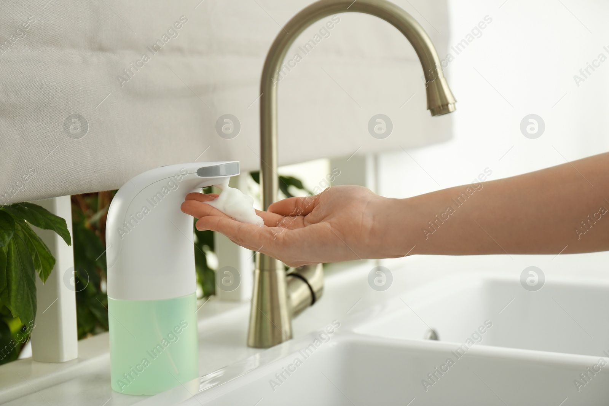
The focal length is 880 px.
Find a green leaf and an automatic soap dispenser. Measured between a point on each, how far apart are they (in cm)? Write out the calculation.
Green leaf: at (20, 277), depth ≈ 73.8 cm
Automatic soap dispenser: at (155, 277), depth ≈ 72.1 cm
Offset in the image plane ≈ 11.7 cm
Depth offset = 73.8 - 72.1 = 1.7 cm
Straight-line distance = √(offset in the image plane² + depth offset²) = √(11.7² + 1.7²) = 11.8 cm
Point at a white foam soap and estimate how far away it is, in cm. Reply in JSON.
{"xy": [236, 205], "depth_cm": 74.7}
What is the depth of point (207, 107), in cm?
92.7
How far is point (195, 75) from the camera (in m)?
0.908
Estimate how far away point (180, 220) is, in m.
0.737
